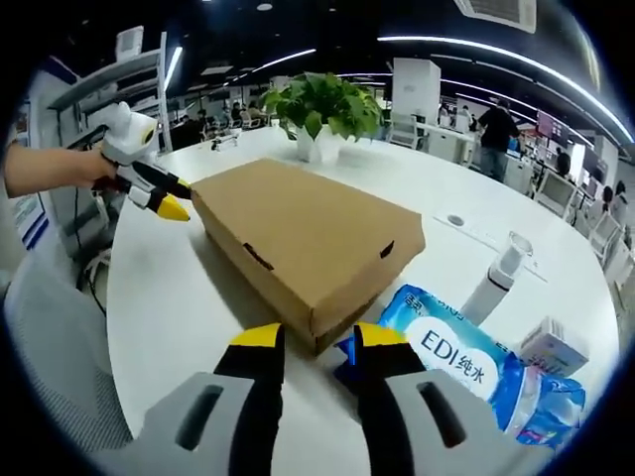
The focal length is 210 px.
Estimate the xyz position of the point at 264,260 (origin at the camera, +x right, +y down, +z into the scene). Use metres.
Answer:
(-0.038, 0.018, 0.143)

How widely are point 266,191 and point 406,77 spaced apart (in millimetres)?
5744

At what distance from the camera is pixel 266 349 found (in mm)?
81

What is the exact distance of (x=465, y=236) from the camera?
318 millimetres

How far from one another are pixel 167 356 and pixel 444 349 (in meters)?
0.267

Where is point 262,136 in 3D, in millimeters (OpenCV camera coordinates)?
(-358, -629, 1200)

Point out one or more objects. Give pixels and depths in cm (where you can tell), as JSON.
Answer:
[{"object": "white pump bottle", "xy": [496, 278]}, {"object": "box", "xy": [298, 238], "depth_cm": 16.2}, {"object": "small white carton", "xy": [554, 347]}, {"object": "potted green plant", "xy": [322, 104], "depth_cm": 49.8}]

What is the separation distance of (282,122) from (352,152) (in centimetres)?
30.3

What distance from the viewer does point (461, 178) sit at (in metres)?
0.587

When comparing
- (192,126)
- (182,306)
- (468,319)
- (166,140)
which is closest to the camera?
(468,319)

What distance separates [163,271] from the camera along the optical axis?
25.1 cm

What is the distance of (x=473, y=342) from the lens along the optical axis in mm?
129

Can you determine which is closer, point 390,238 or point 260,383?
point 260,383

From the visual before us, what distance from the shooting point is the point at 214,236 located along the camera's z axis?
233mm

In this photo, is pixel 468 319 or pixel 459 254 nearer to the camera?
pixel 468 319

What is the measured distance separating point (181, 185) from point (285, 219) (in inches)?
8.88

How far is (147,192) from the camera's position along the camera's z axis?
7.88 inches

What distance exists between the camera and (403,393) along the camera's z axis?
5.0 centimetres
